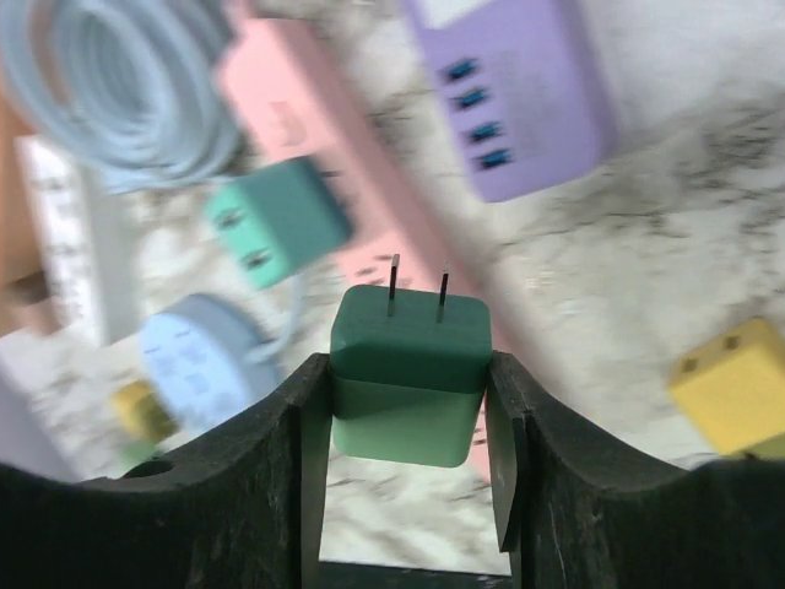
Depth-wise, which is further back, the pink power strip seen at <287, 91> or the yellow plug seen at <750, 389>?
The pink power strip
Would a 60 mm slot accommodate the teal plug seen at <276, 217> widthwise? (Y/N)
Y
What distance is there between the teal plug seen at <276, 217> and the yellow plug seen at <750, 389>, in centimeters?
17.9 cm
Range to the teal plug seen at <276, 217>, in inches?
7.8 in
